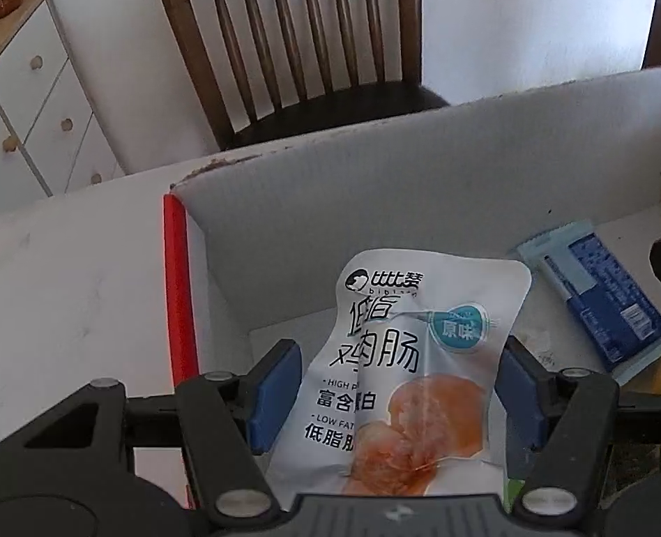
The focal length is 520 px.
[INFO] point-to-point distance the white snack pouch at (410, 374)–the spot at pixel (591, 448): 75 millimetres.
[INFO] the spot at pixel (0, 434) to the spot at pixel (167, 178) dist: 223 millimetres.
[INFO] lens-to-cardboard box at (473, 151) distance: 224 millimetres.
